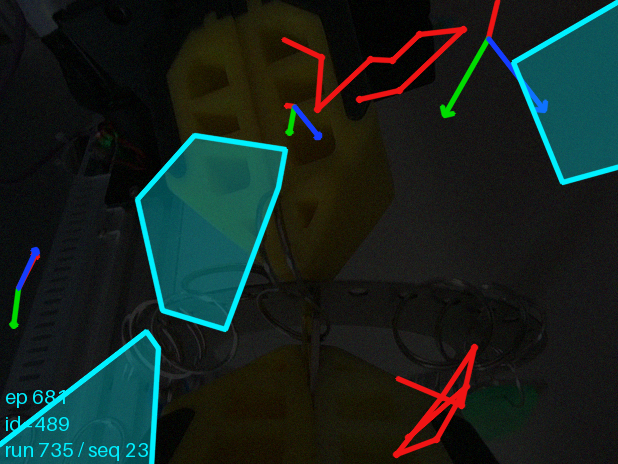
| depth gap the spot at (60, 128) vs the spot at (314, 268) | 0.392 m |
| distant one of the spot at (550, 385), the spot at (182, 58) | the spot at (550, 385) |
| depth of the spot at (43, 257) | 0.365 m |
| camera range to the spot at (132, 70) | 0.116 m |
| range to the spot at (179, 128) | 0.090 m |
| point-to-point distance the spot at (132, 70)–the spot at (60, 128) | 0.450 m |
